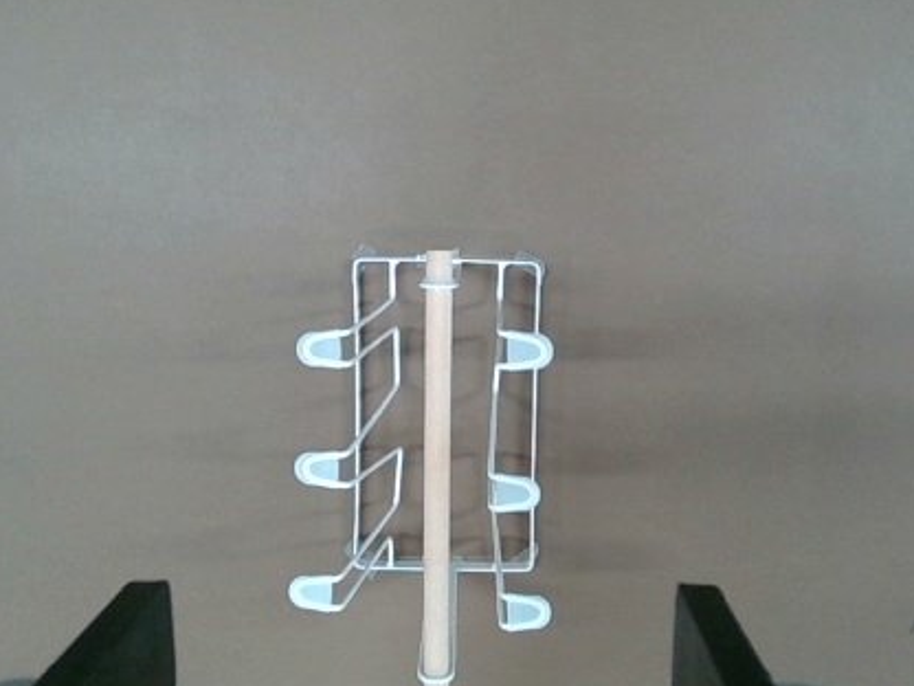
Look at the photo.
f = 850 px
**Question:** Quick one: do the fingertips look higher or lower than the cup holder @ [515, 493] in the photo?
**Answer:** lower

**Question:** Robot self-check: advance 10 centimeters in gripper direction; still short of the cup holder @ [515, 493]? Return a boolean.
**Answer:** true

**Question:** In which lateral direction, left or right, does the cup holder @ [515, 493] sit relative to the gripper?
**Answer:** right

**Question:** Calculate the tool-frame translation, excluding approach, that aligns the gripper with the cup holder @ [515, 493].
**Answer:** right 3.1 centimeters, down 6.3 centimeters

